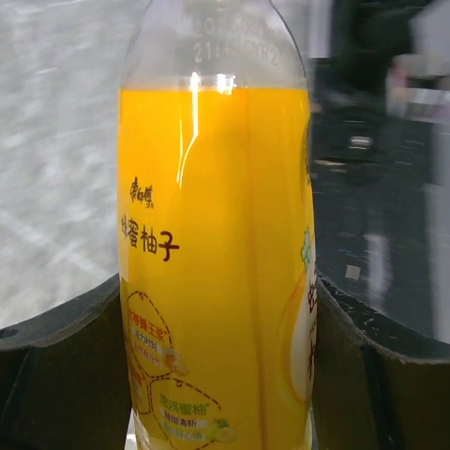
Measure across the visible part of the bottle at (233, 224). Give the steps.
Real span: about 4.8 cm
Opposite edges: (117, 224), (313, 224)
Apparent span = 313 - 117 = 196 px
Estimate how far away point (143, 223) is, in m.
0.08
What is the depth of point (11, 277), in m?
0.33
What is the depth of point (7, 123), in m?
0.37
